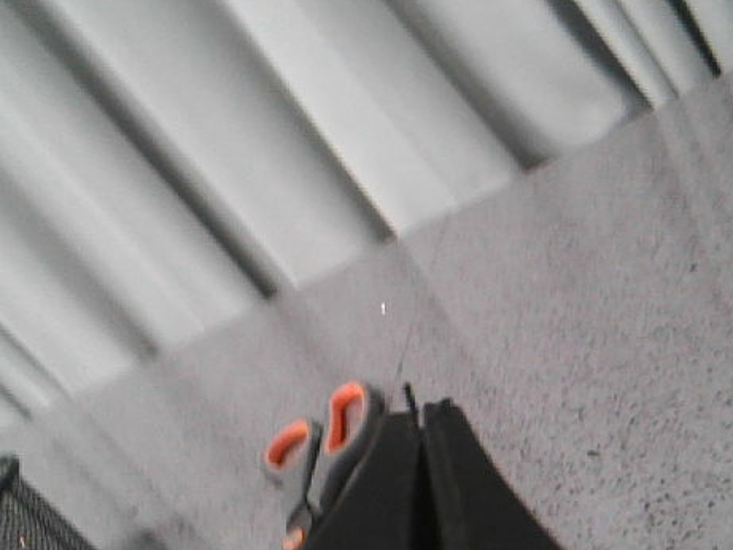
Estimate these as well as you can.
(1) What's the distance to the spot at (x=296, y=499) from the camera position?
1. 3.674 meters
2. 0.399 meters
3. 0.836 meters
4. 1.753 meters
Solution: 2. 0.399 meters
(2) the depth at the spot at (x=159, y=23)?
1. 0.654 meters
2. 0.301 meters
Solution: 1. 0.654 meters
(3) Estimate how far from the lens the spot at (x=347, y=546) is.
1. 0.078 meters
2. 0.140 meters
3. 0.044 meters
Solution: 1. 0.078 meters
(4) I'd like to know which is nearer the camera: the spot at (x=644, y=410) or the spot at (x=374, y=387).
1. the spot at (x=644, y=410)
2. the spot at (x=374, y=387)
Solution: 1. the spot at (x=644, y=410)
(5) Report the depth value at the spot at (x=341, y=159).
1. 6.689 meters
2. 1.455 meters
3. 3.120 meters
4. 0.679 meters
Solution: 4. 0.679 meters
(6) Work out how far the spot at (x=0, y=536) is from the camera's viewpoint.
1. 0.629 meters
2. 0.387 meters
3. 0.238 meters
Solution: 2. 0.387 meters
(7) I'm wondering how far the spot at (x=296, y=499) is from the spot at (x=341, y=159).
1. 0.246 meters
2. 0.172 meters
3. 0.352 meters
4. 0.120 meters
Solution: 3. 0.352 meters
